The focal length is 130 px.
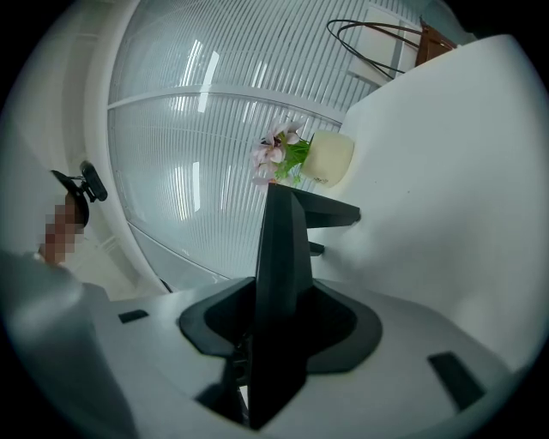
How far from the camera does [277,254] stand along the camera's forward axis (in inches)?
3.35

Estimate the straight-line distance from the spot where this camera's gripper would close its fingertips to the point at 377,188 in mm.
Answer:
140

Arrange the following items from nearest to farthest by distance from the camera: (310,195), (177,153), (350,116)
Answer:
(310,195) < (350,116) < (177,153)

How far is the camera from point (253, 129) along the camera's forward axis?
0.402m

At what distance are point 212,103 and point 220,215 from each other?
0.486 m

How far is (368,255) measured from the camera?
101 mm

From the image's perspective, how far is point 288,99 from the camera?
0.313 m

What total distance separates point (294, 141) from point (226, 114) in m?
0.391

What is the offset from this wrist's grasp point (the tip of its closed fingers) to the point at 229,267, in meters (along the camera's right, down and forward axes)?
(-0.312, 0.280, 0.686)

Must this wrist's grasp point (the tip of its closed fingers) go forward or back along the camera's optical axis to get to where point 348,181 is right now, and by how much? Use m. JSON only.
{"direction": "forward", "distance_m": 0.085}

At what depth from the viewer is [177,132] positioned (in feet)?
1.416

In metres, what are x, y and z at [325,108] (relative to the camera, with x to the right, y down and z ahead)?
(0.142, -0.323, 0.308)

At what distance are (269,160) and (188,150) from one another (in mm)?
513

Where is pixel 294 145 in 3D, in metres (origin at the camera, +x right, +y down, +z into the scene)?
(0.027, -0.117, 0.197)

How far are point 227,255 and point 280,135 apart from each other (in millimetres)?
737

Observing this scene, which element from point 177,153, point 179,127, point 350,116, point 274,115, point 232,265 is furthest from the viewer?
point 232,265

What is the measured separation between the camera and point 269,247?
88 mm

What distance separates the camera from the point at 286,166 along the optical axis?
0.665ft

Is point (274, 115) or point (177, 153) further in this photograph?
point (177, 153)

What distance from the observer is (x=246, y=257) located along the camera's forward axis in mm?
712

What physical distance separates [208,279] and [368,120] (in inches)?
50.69

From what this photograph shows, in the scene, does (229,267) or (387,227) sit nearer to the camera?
(387,227)

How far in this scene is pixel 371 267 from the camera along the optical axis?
9.1 cm

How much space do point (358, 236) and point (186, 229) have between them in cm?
87.1

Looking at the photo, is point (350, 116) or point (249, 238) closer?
point (350, 116)

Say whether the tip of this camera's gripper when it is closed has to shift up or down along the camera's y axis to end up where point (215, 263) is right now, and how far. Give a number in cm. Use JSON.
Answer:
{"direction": "down", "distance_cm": 26.9}

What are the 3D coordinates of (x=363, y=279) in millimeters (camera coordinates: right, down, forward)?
(74, 55, 95)
